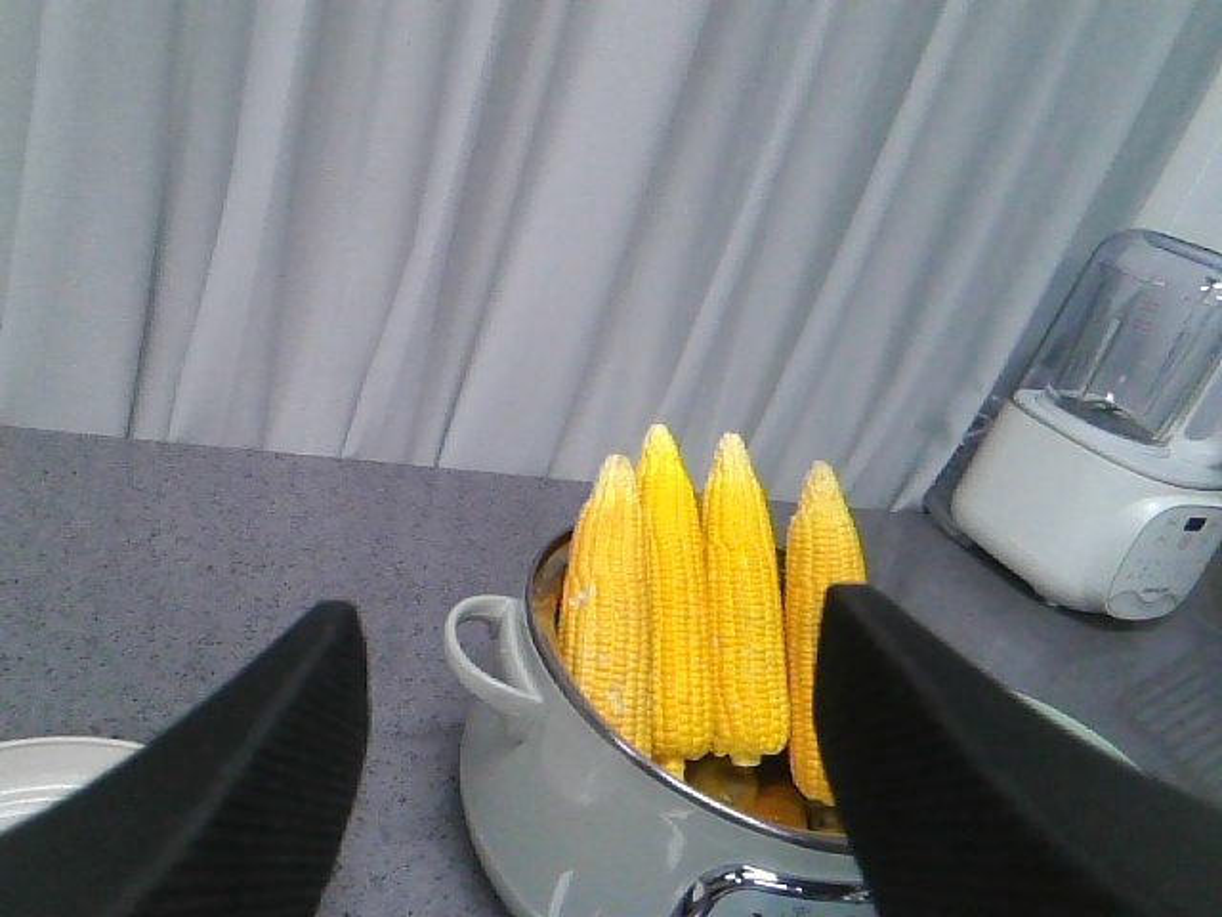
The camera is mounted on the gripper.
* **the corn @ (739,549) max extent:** 18.6 cm
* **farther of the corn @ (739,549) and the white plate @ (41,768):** the corn
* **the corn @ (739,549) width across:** 3.9 cm
